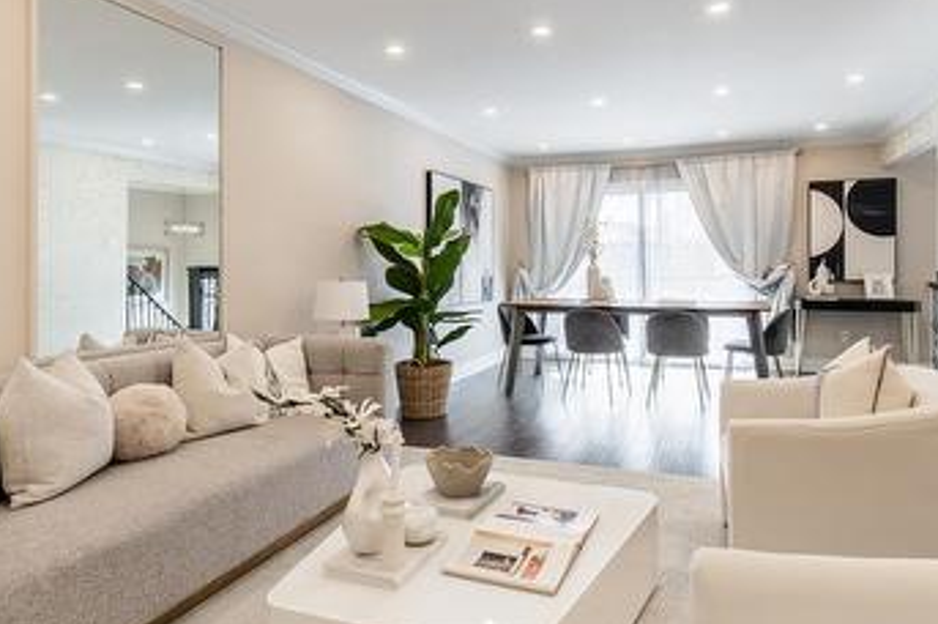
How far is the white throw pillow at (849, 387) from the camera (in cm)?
225.4
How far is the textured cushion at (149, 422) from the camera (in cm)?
240.0
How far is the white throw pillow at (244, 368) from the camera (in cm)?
297.3
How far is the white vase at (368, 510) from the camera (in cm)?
163.4
